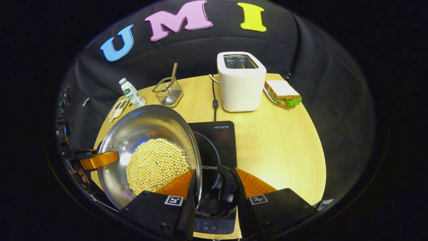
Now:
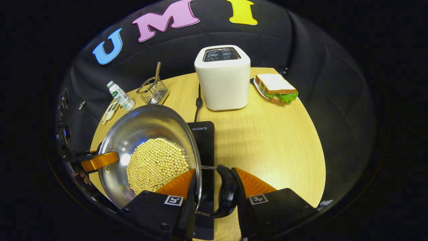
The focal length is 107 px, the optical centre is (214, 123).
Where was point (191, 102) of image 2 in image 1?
[206, 103]
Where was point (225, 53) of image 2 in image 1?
[240, 59]
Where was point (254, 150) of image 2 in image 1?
[265, 147]
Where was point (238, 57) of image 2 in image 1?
[254, 64]
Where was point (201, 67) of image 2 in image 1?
[223, 71]
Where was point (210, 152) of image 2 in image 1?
[231, 147]
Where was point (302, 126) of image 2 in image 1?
[304, 127]
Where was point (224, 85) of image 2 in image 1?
[242, 90]
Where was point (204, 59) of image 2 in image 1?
[223, 64]
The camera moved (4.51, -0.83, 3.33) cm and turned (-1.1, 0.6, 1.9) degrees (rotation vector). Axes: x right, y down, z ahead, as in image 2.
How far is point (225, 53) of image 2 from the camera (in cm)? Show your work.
In image 1: (240, 59)
Lens distortion: too large to triangulate
Depth ≈ 27.0 cm
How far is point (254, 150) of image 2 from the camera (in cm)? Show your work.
In image 1: (265, 147)
Lens distortion: too large to triangulate
Depth ≈ 23.4 cm
